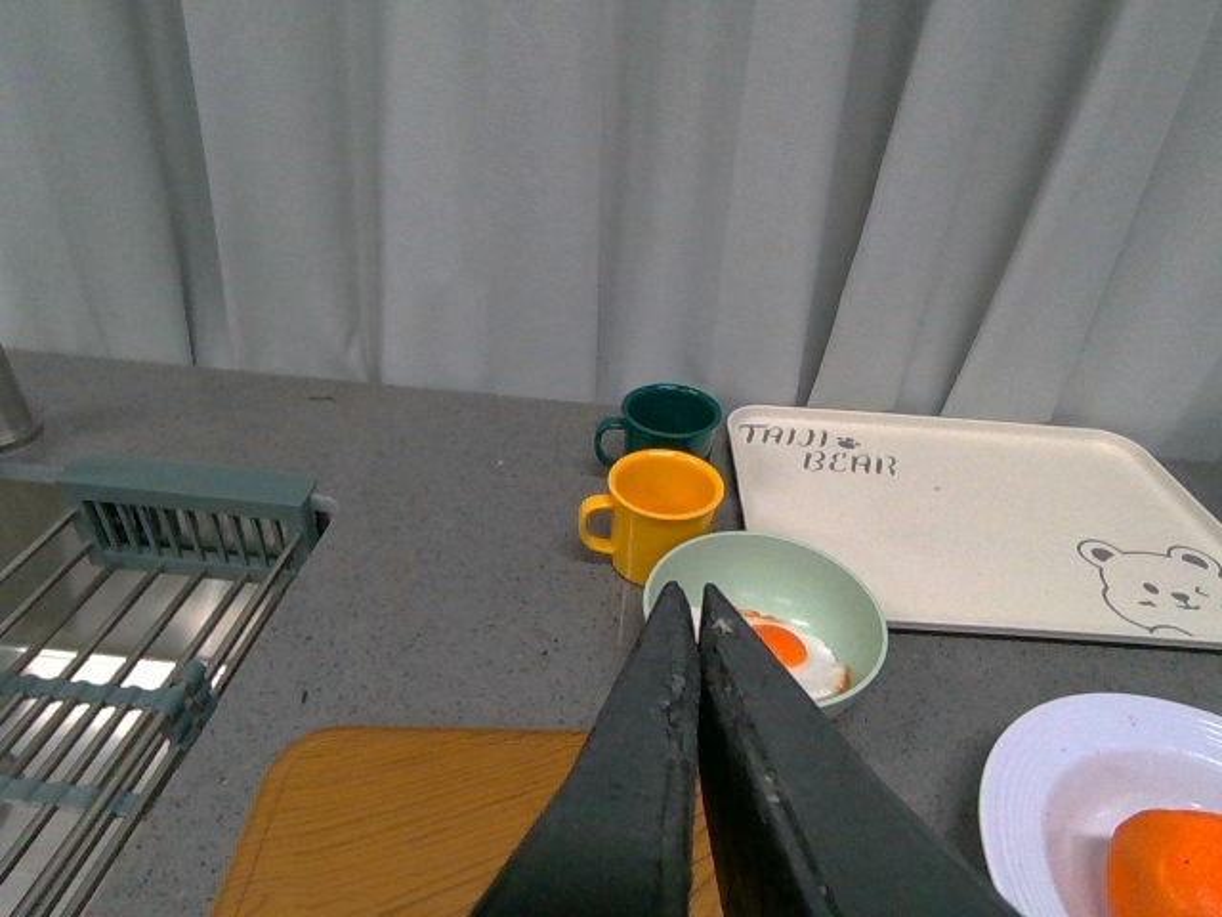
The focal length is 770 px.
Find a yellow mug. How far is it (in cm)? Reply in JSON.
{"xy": [669, 491], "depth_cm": 53.5}
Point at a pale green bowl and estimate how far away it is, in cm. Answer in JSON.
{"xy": [770, 574], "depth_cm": 48.1}
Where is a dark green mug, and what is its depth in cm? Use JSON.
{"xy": [663, 415], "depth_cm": 61.1}
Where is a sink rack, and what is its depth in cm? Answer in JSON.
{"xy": [142, 600], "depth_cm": 55.2}
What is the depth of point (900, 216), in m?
0.600
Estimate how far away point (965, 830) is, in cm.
38.5
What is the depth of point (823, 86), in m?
0.558
